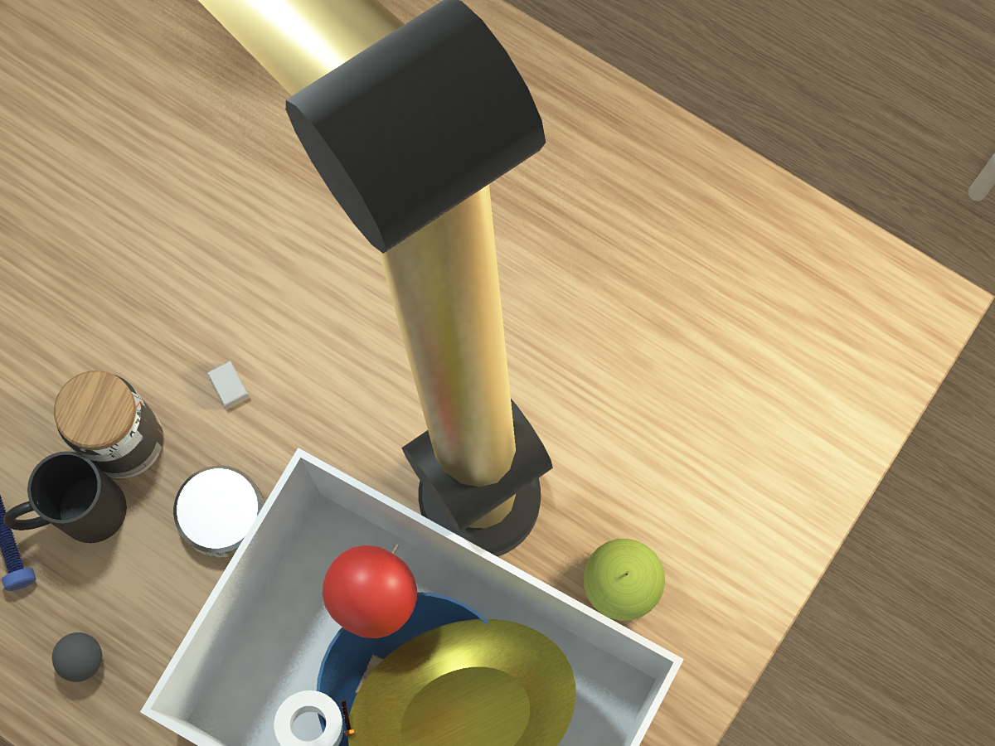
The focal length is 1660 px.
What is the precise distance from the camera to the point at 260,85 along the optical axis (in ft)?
5.688

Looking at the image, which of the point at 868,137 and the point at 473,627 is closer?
the point at 473,627

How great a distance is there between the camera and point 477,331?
1041 mm

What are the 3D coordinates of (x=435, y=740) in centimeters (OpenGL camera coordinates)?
(-5.3, -31.8, -143.6)

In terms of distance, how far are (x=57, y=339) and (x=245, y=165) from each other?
0.260 m

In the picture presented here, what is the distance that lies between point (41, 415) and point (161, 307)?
15.8 cm

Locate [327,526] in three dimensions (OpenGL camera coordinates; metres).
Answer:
(-0.164, -0.149, -1.607)

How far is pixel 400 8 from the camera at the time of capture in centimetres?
175.7

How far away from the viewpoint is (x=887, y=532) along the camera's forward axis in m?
2.448

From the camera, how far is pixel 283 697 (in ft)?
5.132

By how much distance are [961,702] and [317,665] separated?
3.874 ft

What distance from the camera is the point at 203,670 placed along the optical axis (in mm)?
1518

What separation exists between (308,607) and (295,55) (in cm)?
83.4

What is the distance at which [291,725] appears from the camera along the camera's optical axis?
147.4 cm

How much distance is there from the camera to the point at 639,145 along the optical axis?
1.715 meters

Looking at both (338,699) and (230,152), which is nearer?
(338,699)

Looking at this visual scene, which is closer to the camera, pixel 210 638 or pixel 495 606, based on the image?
pixel 210 638
